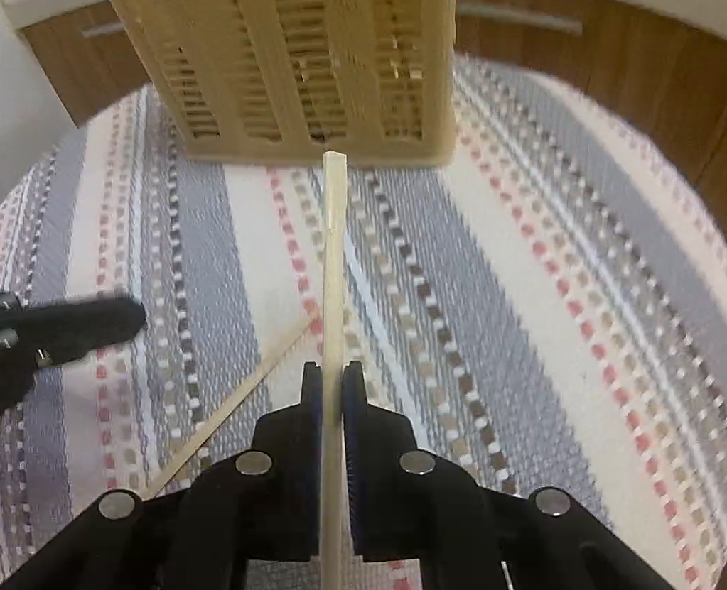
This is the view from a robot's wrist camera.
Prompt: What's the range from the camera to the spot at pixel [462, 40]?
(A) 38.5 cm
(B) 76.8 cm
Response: (A) 38.5 cm

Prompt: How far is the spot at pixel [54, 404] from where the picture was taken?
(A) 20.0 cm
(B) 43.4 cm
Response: (A) 20.0 cm

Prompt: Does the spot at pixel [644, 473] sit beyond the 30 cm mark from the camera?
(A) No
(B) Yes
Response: (A) No

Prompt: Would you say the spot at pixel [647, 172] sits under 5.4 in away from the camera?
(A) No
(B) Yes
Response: (A) No

